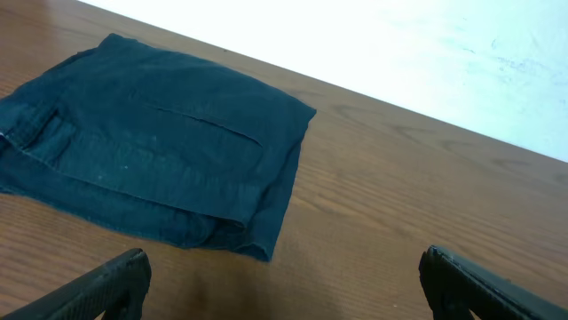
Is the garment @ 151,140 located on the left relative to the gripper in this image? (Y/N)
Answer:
Y
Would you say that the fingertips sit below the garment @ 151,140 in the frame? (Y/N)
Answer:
Y
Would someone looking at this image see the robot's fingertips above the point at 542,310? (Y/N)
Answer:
Y
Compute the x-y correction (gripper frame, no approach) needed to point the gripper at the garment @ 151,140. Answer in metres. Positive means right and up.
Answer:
-0.119, -0.024
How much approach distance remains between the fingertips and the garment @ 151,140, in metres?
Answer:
0.166
